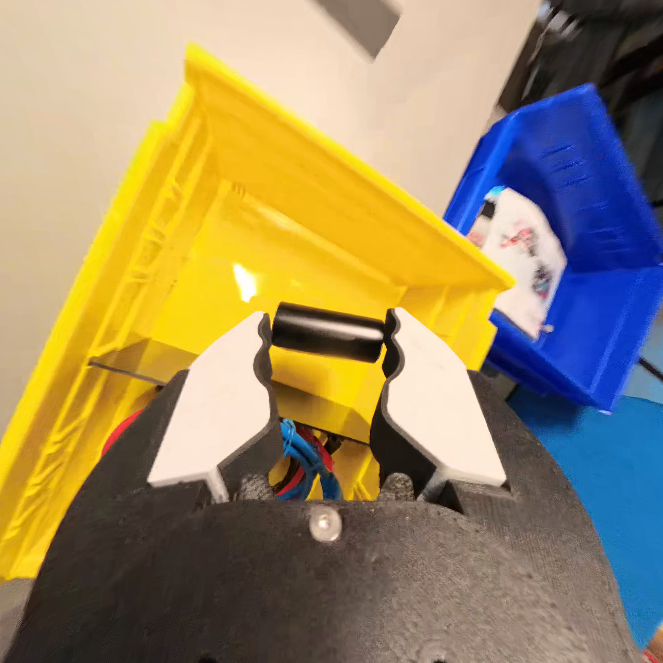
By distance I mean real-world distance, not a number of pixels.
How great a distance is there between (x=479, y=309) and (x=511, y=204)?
0.661 ft

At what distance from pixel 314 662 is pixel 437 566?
0.022 metres

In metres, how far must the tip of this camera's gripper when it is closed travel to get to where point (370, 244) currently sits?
0.095

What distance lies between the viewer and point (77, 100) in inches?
6.96

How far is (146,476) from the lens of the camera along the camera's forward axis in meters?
0.061

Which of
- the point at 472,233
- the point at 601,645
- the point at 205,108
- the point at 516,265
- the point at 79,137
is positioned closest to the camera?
the point at 601,645

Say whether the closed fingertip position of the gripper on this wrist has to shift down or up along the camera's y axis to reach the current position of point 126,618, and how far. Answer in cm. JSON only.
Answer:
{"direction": "down", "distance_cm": 5.0}

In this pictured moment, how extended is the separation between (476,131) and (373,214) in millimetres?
204

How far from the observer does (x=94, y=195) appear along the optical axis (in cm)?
18.7

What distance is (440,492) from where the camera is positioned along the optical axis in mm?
63

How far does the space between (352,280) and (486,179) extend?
165 millimetres

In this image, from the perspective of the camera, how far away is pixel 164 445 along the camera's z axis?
6.7 cm

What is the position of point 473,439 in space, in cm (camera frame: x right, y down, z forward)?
(3.5, 2.7, 6.9)

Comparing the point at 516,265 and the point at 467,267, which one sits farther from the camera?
the point at 516,265

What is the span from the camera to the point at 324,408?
22.7 cm

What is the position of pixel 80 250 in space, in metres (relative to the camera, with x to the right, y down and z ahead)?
(-0.170, -0.055, 0.189)

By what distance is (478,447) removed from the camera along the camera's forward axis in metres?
0.067

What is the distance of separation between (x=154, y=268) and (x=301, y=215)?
0.360 ft

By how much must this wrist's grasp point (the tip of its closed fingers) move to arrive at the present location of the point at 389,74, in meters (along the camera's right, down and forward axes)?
(0.051, -0.213, 0.096)

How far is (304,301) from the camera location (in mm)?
243

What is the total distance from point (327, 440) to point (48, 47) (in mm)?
327

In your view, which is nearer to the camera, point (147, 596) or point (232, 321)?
point (147, 596)

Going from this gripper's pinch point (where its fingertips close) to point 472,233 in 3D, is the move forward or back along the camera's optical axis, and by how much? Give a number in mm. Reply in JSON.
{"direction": "forward", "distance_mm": 157}

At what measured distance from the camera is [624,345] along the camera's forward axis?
35.1 centimetres

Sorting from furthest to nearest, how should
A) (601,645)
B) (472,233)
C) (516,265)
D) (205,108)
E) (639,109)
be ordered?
(639,109), (516,265), (472,233), (205,108), (601,645)

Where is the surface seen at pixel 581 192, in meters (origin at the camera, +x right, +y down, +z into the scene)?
(0.278, -0.154, 0.310)

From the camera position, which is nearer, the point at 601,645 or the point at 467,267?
the point at 601,645
